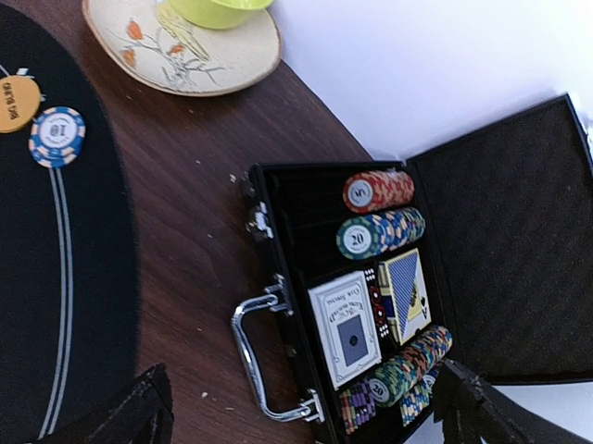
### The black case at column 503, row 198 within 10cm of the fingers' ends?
No

